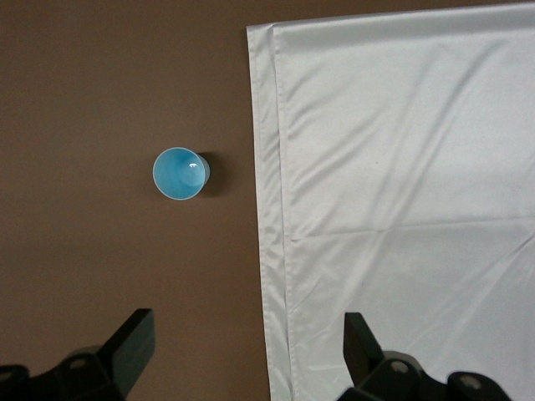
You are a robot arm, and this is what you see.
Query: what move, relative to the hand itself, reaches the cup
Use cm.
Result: 14.2 centimeters to the left / 7.9 centimeters up / 39.0 centimeters forward
